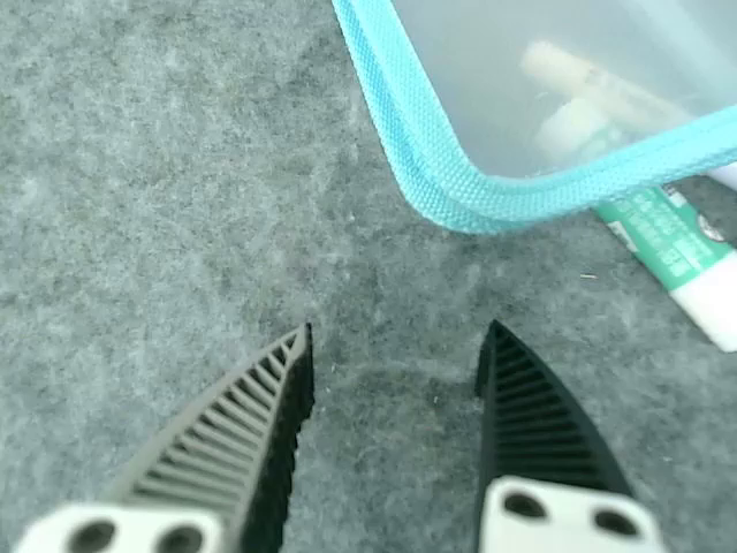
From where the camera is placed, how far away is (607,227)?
0.145m

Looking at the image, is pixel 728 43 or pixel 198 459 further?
pixel 728 43

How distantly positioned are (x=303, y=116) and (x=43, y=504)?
0.131 m

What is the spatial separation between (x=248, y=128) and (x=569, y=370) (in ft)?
0.379

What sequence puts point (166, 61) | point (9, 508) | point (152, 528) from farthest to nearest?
1. point (166, 61)
2. point (9, 508)
3. point (152, 528)

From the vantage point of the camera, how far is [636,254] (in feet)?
0.467

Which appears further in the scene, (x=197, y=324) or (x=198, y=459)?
(x=197, y=324)

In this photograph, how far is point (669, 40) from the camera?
0.154 m

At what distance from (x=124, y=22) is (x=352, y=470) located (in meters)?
0.157

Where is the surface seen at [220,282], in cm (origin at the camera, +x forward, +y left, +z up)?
(14.9, 4.2, -0.1)

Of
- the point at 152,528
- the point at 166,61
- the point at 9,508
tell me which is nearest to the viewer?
the point at 152,528

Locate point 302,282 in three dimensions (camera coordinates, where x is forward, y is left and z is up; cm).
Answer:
(14.8, 1.9, -0.1)

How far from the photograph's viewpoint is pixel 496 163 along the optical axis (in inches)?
5.94

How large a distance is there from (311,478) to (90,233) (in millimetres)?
96

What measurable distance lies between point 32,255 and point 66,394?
0.140 feet

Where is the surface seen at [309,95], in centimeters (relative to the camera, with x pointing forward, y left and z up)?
(16.0, 1.8, 5.7)

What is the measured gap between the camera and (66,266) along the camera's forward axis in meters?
0.153

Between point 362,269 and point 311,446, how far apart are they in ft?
0.164

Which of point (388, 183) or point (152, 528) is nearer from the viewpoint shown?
point (152, 528)

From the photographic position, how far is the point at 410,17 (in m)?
0.161

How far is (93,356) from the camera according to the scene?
0.483ft

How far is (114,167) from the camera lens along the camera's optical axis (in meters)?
0.158

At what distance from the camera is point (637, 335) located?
0.138 m
